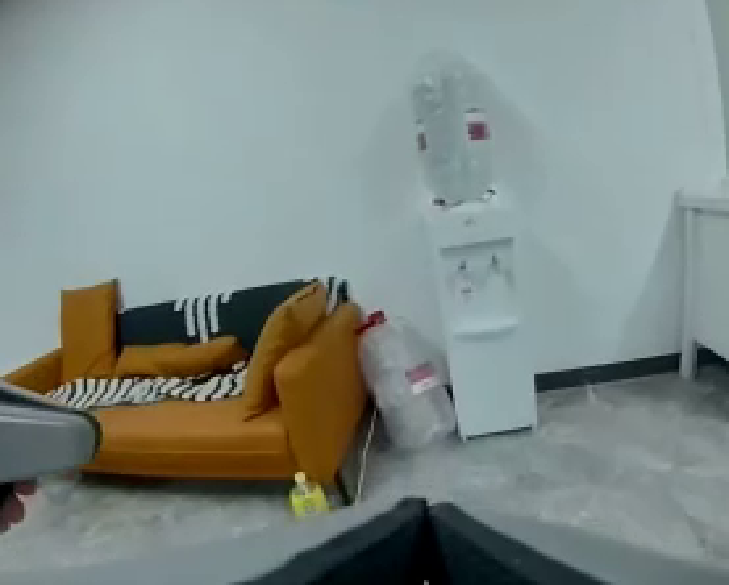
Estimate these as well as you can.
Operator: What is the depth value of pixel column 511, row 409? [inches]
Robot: 56.6
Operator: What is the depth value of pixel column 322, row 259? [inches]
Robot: 69.6
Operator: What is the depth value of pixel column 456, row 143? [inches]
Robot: 51.4
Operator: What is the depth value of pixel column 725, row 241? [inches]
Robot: 45.0
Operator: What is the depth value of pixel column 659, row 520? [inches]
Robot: 33.9
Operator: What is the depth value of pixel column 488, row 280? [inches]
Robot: 53.1
